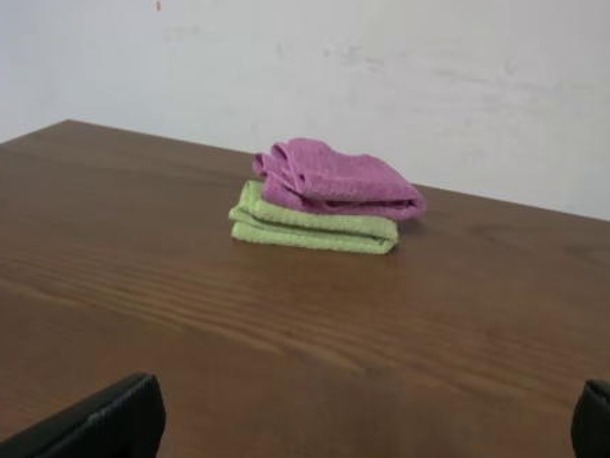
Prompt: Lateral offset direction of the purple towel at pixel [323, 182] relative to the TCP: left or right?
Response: left

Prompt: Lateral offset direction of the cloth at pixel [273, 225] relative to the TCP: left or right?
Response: left

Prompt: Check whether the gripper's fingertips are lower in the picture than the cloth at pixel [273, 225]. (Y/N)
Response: Y

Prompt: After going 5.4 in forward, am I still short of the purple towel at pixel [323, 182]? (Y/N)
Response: Y

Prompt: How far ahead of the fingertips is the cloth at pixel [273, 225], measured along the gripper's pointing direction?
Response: 328 mm

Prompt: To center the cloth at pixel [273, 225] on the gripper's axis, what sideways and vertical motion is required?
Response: 89 mm left, 107 mm down

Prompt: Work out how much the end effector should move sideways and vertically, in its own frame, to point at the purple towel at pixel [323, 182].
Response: 39 mm left, 64 mm down

